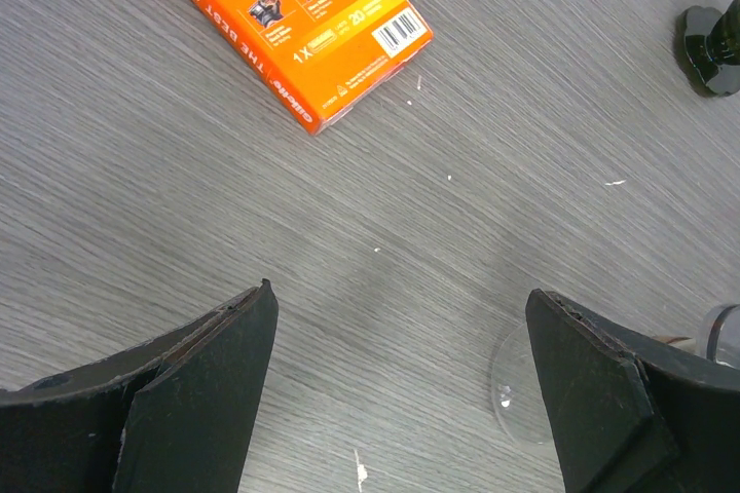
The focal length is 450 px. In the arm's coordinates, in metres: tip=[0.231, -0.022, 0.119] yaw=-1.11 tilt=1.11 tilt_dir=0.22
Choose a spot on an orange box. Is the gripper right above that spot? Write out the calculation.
Orange box: at (324, 48)
Spot straight below the gripper: (320, 313)
Offset right in the picture ≈ -0.009 m
Offset up in the picture ≈ 0.145 m
Picture right, in the arm's axes = (cos(yaw), sin(yaw)) = (cos(-1.11), sin(-1.11)) = (0.445, -0.896)
Picture up, in the arm's axes = (-sin(yaw), cos(yaw)) = (0.896, 0.445)
Move = offset right × picture right + offset up × picture up = -0.009 × (0.445, -0.896) + 0.145 × (0.896, 0.445) = (0.126, 0.073) m
Goal = tip + move = (0.231, -0.022) + (0.126, 0.073) = (0.357, 0.051) m
Distance to move = √(0.126² + 0.073²) = 0.146 m
Lined up (within 0.02 m)? 0.146 ≥ 0.02, so no
